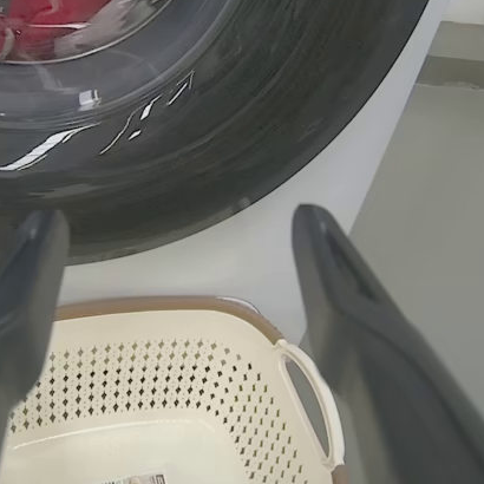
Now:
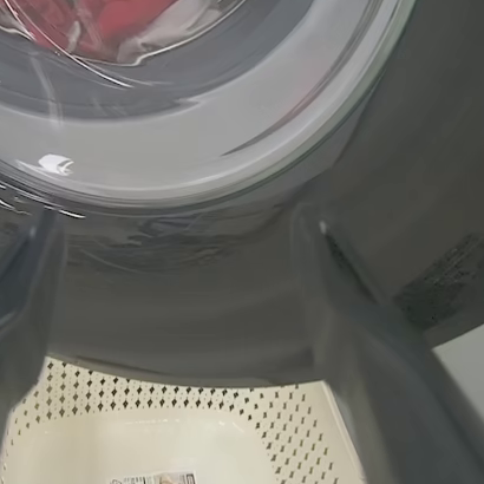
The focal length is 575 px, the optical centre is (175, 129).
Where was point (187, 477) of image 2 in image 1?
[156, 478]
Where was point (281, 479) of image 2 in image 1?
[250, 472]
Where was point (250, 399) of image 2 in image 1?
[216, 394]
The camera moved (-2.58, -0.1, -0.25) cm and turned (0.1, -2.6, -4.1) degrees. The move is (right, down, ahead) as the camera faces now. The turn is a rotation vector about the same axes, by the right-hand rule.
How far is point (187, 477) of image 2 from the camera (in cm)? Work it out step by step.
In image 1: (156, 478)
Lens distortion: small
With the camera's turn undone = (156, 478) rotated by (-0.1, 2.6, 4.1) degrees = (157, 478)
Disparity in x = 157 − 187 = -30 px
Pixels from centre = 157 − 175 = -18 px
Depth = (focal length × move right − pixels from centre × move ahead) / disparity = (575 × (-2.58) − (-18) × (-0.25)) / (-30) = (-1483.5 − 4.5) / (-30) = -1488 / (-30) = 49.6 cm
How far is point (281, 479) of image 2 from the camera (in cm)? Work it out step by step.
In image 1: (250, 472)
Lens distortion: small
With the camera's turn undone = (250, 472) rotated by (-0.1, 2.6, 4.1) degrees = (252, 481)
Disparity in x = 252 − 281 = -29 px
Pixels from centre = 252 − 175 = 77 px
Depth = (focal length × move right − pixels from centre × move ahead) / disparity = (575 × (-2.58) − 77 × (-0.25)) / (-29) = (-1483.5 − (-19.25)) / (-29) = -1464.25 / (-29) = 50.5 cm
